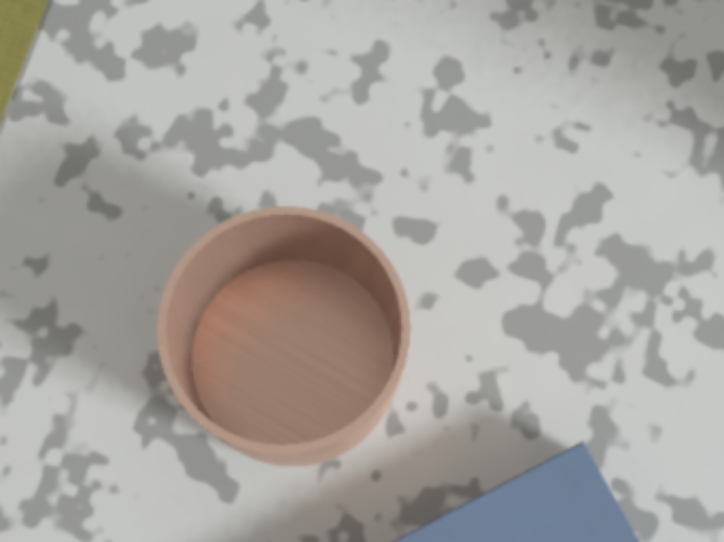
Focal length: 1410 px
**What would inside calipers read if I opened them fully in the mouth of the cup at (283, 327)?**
about 4.6 cm

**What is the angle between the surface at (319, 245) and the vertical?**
about 3 deg

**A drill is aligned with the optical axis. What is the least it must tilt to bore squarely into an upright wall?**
about 75 deg

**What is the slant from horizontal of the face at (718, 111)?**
about 0 deg

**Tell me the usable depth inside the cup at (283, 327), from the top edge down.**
about 3.0 cm

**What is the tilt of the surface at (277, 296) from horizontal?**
about 0 deg

